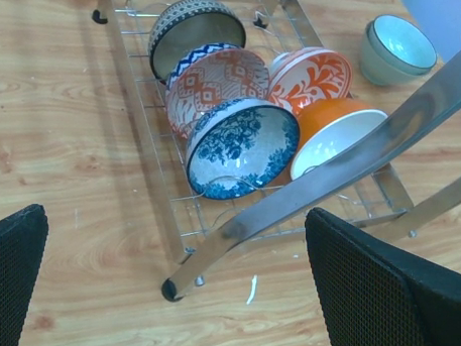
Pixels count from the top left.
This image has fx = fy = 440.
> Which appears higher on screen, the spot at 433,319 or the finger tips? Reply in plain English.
In the image, the finger tips appear higher than the spot at 433,319.
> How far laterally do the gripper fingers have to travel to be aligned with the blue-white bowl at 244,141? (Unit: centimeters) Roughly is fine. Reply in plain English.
Measured sideways from the fingers, the position of the blue-white bowl at 244,141 is 7 cm to the right.
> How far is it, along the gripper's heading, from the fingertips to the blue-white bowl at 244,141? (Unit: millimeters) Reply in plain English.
The axial distance from the jaws to the blue-white bowl at 244,141 is 238 mm.
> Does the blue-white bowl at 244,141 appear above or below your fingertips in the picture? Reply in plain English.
In the picture, the blue-white bowl at 244,141 is above the fingertips.
